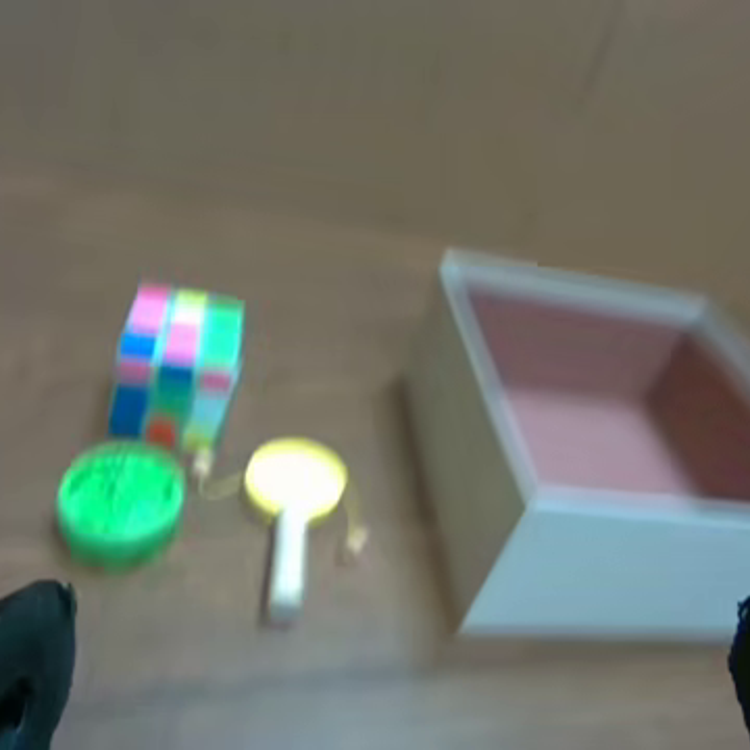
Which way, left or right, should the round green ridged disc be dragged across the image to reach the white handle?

Right.

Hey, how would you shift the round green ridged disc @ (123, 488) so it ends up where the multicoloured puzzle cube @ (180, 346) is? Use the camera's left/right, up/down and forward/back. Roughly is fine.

Right by 1 cm, up by 6 cm, forward by 3 cm.

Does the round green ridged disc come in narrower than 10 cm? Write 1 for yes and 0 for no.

1

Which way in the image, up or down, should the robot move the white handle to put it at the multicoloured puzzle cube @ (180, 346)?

Up.

